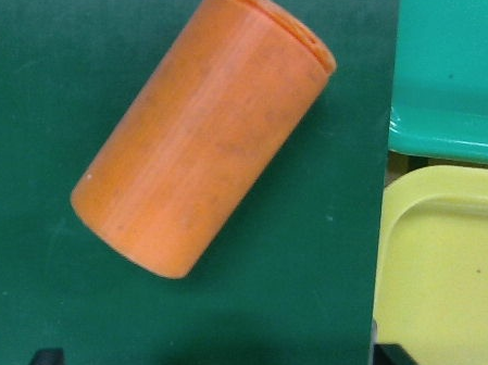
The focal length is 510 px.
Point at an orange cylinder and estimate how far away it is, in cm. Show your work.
Position in the image: (245, 70)
Opposite edges: (114, 248), (286, 12)
Span in the image = √((286 - 114)² + (248 - 12)²) = 292 px
Real span ≈ 7.9 cm
Distance = focal length · real span / span in the image = 510 · 7.9 / 292 = 13.8 cm
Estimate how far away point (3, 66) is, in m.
0.17
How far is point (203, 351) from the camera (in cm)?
19.1
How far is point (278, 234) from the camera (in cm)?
18.4
